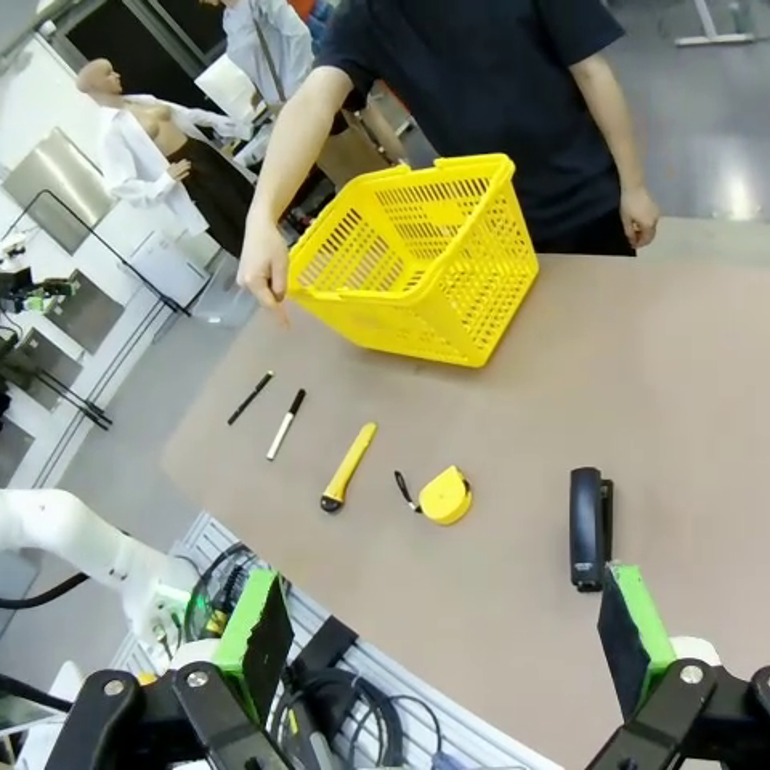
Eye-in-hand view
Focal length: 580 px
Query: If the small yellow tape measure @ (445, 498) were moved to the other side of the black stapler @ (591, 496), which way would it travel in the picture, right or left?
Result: right
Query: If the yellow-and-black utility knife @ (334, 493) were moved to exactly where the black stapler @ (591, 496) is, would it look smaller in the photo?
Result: no
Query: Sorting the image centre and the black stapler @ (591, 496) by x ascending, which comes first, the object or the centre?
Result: the centre
